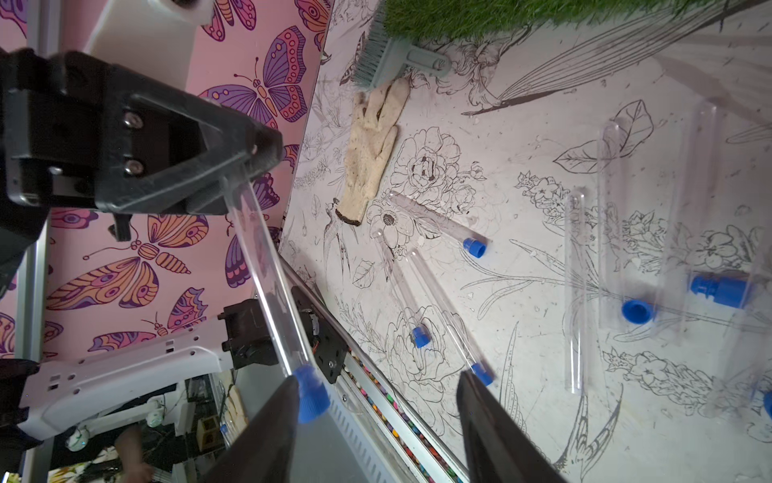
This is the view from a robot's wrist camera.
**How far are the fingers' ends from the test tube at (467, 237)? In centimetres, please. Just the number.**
23

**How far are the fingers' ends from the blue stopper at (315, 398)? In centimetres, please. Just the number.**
4

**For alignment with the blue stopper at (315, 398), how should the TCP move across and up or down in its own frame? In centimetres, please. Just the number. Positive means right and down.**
(-3, 3)

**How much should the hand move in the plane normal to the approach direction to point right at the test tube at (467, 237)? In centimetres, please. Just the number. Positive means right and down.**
(10, 5)

